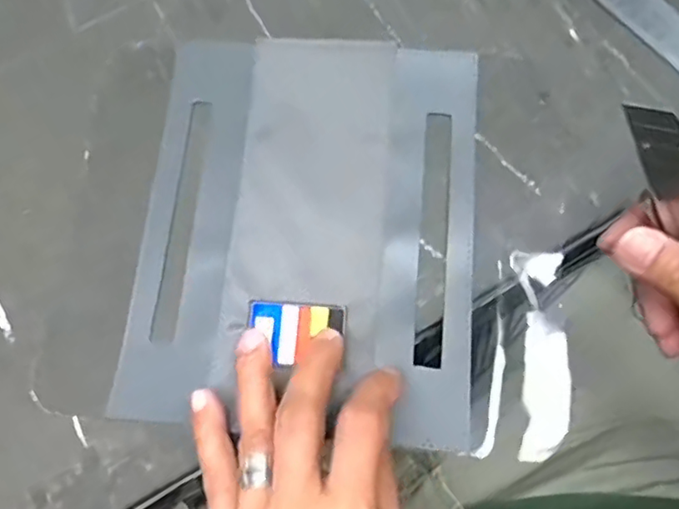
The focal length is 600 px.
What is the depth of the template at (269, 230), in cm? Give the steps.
Edges: (395, 46), (397, 445)
Physical size: about 21.4 cm
Size in the image = sqrt((397 - 395)^2 + (445 - 46)^2) = 399 px
Depth = focal length * physical size / size in the image = 600 * 21.4 / 399 = 32.2 cm
